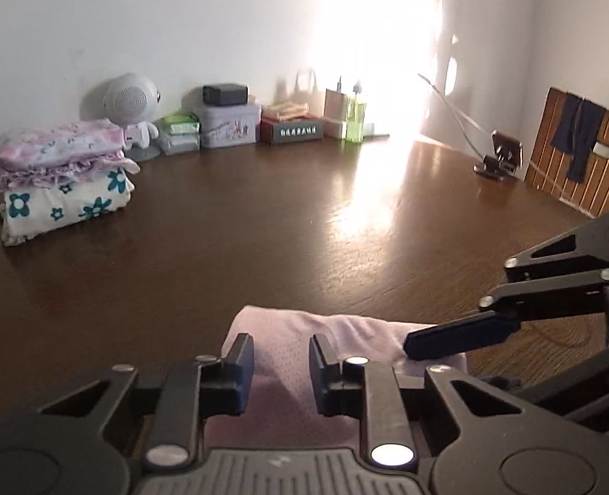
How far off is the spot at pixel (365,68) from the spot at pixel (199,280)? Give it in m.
Just about 0.666 meters.
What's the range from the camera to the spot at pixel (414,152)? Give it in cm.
That's 65.3 centimeters.
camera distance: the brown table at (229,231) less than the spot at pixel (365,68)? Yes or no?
yes
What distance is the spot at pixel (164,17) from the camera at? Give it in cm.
Roughly 50.9 centimeters.
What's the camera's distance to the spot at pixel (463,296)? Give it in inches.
It's roughly 11.9 inches from the lens.
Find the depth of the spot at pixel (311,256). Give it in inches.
Maybe 13.4 inches.
